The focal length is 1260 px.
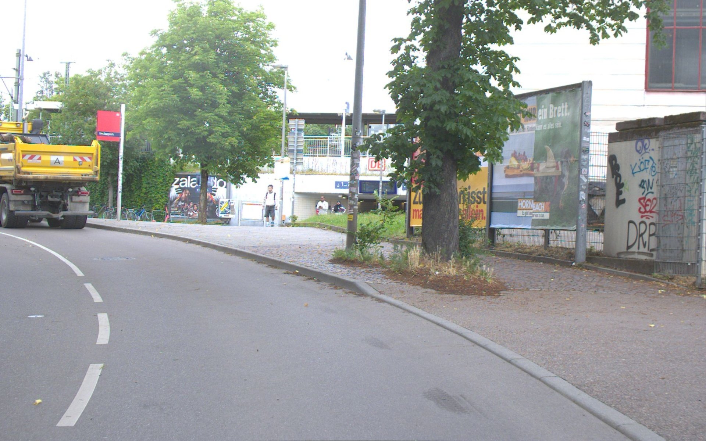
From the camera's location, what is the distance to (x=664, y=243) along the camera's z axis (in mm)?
21503

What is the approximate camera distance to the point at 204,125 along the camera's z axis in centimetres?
5354

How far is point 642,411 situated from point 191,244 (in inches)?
912

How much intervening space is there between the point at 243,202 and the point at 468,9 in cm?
5083

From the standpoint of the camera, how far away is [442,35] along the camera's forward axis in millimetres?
18954

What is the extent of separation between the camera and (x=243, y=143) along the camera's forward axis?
54.3 m

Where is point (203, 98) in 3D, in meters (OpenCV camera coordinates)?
(-6.28, -5.00, 53.82)

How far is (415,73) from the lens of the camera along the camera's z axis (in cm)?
2021

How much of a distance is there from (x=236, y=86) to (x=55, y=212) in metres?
17.5

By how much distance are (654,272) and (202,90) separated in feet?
115

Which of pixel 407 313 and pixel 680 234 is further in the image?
pixel 680 234

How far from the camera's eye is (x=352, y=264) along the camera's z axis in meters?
22.3

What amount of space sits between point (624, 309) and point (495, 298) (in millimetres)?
1861

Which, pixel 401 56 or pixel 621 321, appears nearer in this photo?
pixel 621 321

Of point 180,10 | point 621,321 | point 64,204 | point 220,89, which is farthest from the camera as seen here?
point 180,10

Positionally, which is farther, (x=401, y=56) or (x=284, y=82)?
(x=284, y=82)

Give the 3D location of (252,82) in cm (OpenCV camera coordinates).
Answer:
(-452, -611, 5791)

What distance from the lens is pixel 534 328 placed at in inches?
539

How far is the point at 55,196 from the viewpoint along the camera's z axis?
3765cm

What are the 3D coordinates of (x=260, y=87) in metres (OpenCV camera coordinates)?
(-3.99, -5.68, 56.08)

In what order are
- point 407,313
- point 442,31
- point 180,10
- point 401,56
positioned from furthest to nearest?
point 180,10 → point 401,56 → point 442,31 → point 407,313

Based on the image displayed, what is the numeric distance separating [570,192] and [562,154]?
2.64 ft

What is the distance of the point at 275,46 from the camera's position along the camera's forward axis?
185 ft
